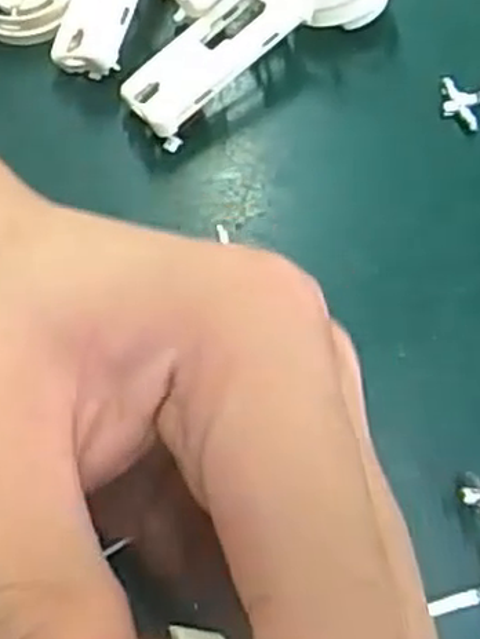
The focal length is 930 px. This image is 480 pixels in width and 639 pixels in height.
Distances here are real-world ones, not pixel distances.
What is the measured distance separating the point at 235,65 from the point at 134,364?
146mm

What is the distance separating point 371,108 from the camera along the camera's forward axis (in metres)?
0.274

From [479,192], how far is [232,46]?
0.081 meters

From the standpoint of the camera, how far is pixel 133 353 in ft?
0.442

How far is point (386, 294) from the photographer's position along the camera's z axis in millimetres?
257

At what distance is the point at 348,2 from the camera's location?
0.255 m

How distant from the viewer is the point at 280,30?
25.4 cm

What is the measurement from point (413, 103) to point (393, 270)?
0.173ft

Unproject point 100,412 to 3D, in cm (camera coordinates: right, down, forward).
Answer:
(-2.0, 1.3, 13.6)

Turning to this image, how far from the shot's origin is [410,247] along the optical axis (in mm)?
262

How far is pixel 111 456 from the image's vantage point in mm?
137

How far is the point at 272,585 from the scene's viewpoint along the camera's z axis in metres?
0.115

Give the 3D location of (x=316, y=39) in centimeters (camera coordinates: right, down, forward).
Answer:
(2.3, -8.6, 27.9)

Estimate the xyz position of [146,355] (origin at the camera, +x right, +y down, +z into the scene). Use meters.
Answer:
(-0.013, 0.005, 0.134)

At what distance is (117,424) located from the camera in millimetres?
136

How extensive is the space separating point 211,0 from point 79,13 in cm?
4.0

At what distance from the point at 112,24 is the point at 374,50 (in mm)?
80
